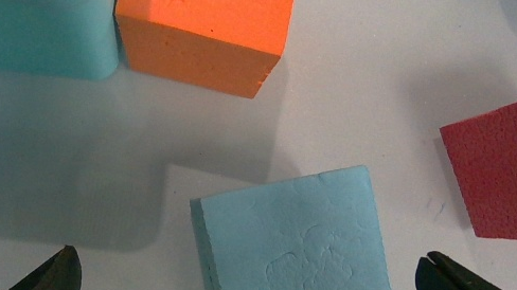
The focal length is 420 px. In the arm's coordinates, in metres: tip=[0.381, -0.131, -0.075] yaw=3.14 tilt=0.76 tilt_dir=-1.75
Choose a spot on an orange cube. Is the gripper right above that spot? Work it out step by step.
Orange cube: at (203, 7)
Going straight down, the gripper lands at: (212, 264)
Offset right in the image: about -0.005 m
Offset up in the image: about 0.090 m
Image right, in the arm's axes = (cos(yaw), sin(yaw)) = (cos(3.14), sin(3.14)) = (-1.000, 0.002)
Image up, in the arm's axes = (-sin(yaw), cos(yaw)) = (-0.002, -1.000)
Move = offset right * image right + offset up * image up = -0.005 * (-1.000, 0.002) + 0.090 * (-0.002, -1.000) = (0.005, -0.090) m
Target = tip + move = (0.381, -0.131) + (0.005, -0.090) = (0.386, -0.221) m
Distance to move = sqrt(0.005^2 + (-0.090)^2) = 0.090 m
Lined up (within 0.02 m)? 0.090 >= 0.02, so no
